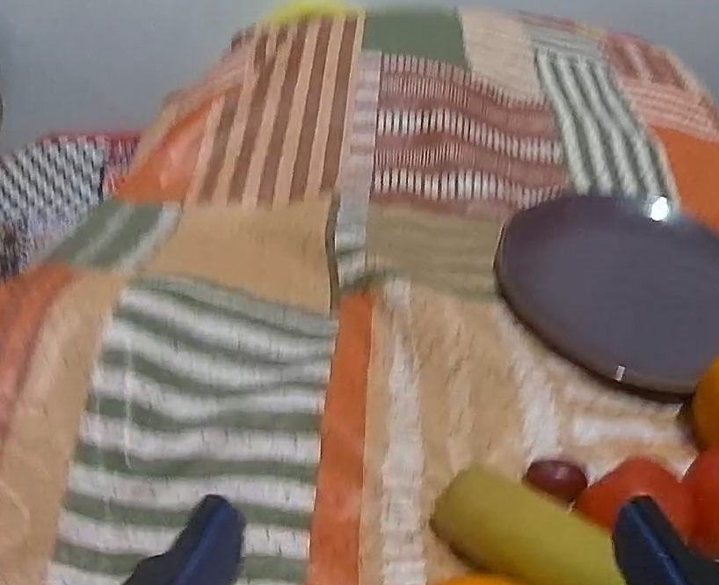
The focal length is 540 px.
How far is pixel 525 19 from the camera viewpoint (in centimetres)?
60.8

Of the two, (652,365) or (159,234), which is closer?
(652,365)

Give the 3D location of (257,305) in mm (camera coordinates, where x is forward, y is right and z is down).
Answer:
(304, -58, 7)

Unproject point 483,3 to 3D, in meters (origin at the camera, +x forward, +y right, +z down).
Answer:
(1.168, 0.278, -0.716)

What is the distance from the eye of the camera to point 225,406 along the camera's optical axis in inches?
9.77

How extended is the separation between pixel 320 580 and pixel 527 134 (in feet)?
1.381

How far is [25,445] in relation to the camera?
0.210m

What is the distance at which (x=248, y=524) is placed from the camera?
20.2 centimetres

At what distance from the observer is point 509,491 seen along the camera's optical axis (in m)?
0.181

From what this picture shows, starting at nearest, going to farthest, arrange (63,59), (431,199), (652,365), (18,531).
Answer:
1. (18,531)
2. (652,365)
3. (431,199)
4. (63,59)

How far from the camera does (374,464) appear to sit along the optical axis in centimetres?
22.3

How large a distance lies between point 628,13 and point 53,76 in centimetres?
149.6

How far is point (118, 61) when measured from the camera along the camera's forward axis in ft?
3.869

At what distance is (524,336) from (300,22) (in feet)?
1.387

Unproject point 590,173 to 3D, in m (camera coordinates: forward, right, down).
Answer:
(0.447, 0.203, -0.111)

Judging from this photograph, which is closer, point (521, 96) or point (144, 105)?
point (521, 96)

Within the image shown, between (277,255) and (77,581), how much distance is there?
0.232 meters

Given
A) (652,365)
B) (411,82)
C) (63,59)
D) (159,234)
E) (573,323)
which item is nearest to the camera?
(652,365)

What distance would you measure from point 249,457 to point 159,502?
0.151 ft

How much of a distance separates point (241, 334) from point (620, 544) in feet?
0.747

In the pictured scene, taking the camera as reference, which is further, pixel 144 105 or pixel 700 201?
pixel 144 105

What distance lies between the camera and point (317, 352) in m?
0.284

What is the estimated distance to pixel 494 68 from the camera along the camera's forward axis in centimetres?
51.5
